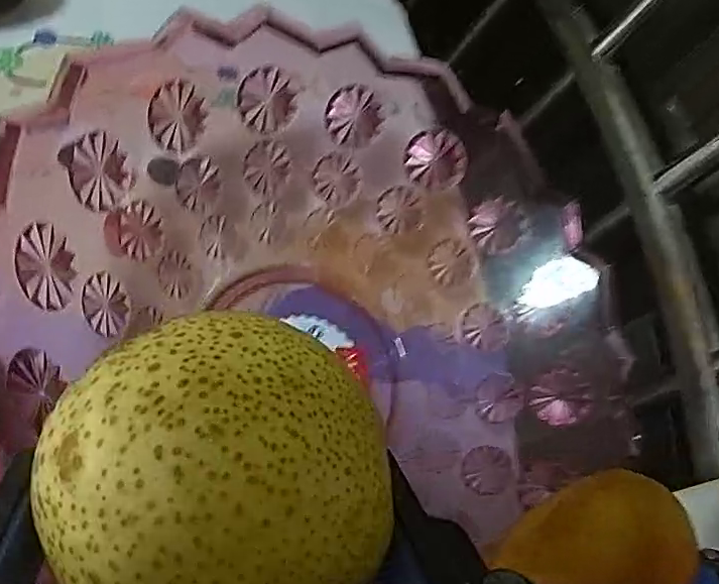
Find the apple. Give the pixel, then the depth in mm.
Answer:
(596,549), 138 mm

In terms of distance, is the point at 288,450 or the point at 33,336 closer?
the point at 288,450

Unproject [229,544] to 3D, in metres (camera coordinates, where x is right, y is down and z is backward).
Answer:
(-0.016, 0.034, -0.077)

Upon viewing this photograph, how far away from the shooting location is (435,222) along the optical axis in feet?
0.983

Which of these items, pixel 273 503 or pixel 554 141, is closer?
pixel 273 503

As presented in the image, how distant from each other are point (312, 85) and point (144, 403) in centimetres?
21.5

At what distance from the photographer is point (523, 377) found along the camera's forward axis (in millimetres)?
281

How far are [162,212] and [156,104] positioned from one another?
0.043 m

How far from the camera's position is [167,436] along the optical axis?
0.260ft

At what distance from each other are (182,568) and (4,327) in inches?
4.60

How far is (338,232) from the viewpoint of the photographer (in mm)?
291

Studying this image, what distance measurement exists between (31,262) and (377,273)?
164mm

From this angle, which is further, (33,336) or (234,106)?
(234,106)

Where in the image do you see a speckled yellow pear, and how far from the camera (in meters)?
[211, 490], 0.077 meters

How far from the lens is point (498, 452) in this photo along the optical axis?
0.864 ft

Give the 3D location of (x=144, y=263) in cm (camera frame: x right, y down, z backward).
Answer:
(-8.2, -1.1, -22.9)

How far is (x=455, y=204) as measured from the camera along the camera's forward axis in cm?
29.8

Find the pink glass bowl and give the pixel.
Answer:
(301, 145)

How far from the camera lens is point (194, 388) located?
0.085 metres

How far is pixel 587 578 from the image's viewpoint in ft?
0.441
